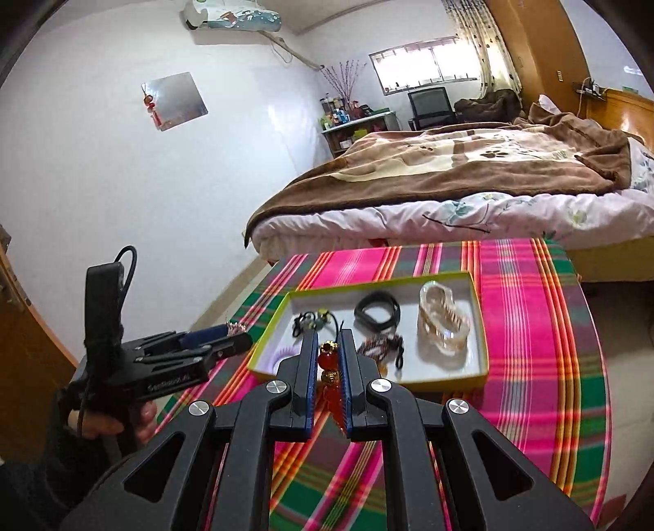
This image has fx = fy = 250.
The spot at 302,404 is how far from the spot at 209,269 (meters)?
My estimate is 1.569 meters.
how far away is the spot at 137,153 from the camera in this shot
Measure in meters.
Its depth is about 0.984 meters.
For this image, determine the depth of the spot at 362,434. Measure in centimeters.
Looks like 6.5 centimeters.
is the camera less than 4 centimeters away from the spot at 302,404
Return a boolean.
false
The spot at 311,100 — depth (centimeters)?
228.9 centimeters.
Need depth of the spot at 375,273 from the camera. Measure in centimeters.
41.7 centimeters, roughly.
